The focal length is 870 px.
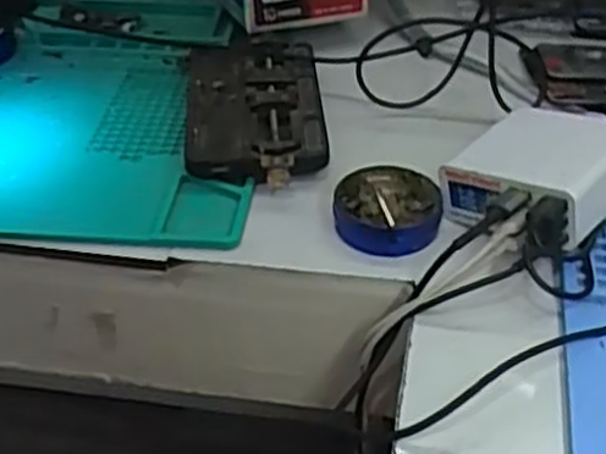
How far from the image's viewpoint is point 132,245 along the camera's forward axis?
1.586 ft

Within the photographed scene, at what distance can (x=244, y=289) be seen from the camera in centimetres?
48.5

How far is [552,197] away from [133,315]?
9.77 inches

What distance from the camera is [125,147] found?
56.2 centimetres

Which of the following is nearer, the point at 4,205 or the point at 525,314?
the point at 525,314

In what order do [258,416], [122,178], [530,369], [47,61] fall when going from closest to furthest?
[530,369], [122,178], [47,61], [258,416]

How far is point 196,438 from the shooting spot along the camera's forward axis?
1312 millimetres

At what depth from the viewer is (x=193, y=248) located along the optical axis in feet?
1.580

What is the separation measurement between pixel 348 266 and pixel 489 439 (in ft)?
0.425

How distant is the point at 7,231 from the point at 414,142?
0.266 metres

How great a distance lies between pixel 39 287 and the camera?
1.674 feet

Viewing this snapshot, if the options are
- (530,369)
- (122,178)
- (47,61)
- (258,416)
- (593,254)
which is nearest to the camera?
(530,369)

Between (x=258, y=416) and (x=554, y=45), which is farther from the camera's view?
(x=258, y=416)

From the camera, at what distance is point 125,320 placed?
0.517m

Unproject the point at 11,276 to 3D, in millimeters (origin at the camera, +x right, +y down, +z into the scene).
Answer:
(-166, 28, 509)

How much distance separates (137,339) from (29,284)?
6.9 centimetres

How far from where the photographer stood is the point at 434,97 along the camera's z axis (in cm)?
59.9

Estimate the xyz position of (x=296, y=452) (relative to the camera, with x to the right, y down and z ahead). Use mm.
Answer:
(-10, 332, 1275)

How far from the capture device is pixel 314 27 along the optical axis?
0.656m

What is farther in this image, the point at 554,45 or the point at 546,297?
the point at 554,45

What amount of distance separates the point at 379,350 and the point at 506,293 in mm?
75

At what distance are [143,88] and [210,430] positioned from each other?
0.806 meters

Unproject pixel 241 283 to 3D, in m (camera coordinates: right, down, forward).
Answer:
(-0.034, 0.032, 0.483)
